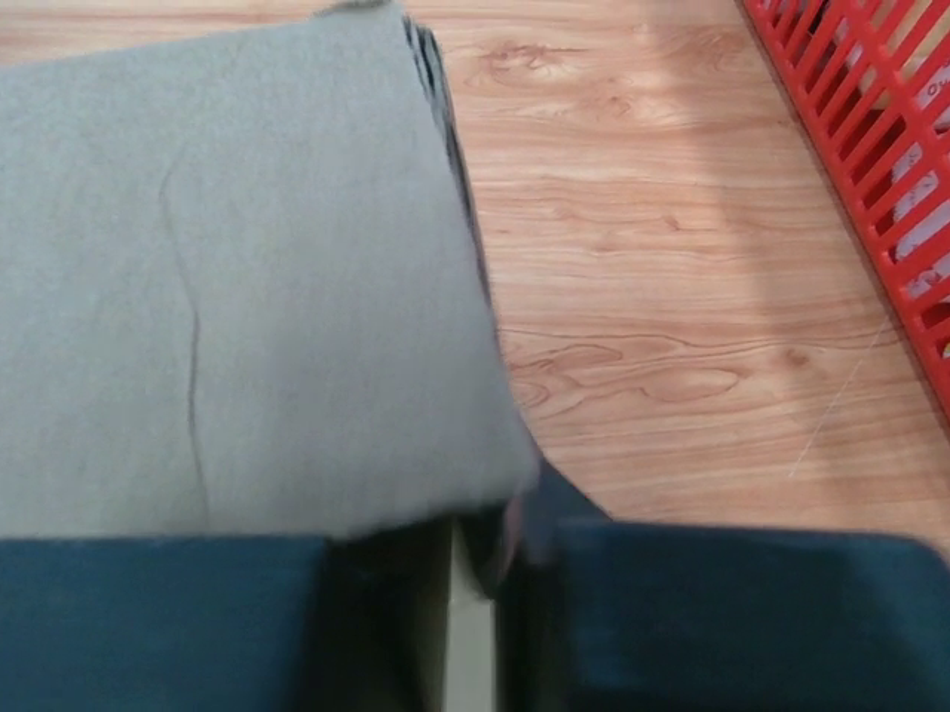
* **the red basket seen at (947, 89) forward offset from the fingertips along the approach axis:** 0.15 meters
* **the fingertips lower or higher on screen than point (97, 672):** higher
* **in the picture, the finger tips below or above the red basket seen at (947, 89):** below
